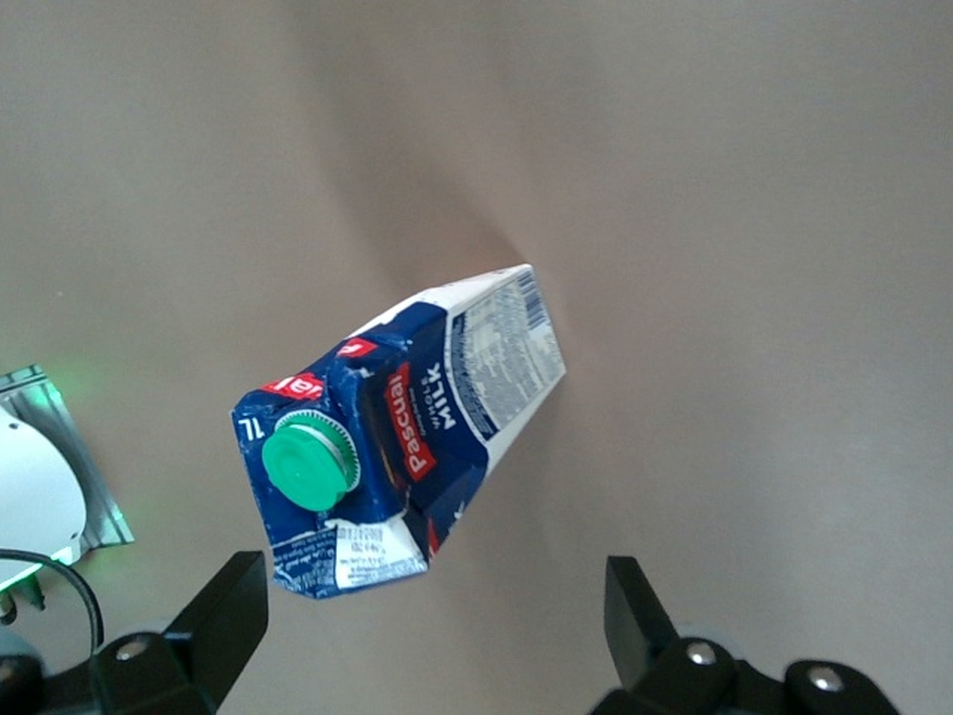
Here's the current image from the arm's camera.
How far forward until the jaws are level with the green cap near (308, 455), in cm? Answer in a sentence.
The forward distance from the fingertips along the gripper's pointing direction to the green cap near (308, 455) is 2 cm.
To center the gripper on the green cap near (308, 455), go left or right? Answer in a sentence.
From the hand's current position, the green cap near (308, 455) is to the left.
